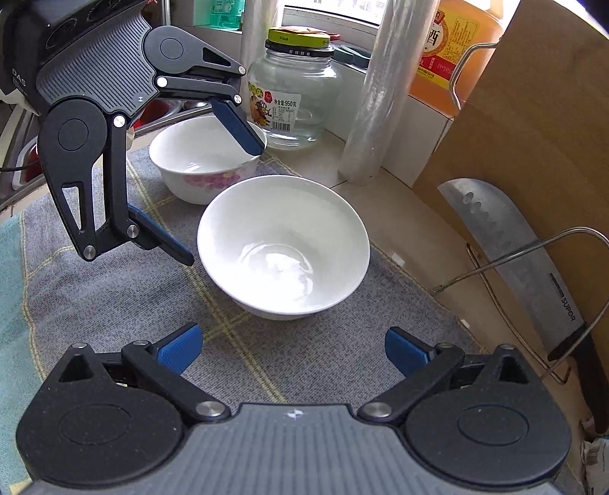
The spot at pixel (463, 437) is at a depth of 3.8 cm.
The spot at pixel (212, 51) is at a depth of 15.6 cm.
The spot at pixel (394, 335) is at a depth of 12.4 cm.
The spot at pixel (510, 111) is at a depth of 15.1 cm.
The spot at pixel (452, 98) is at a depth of 18.5 cm.
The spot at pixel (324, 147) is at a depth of 35.9 cm.
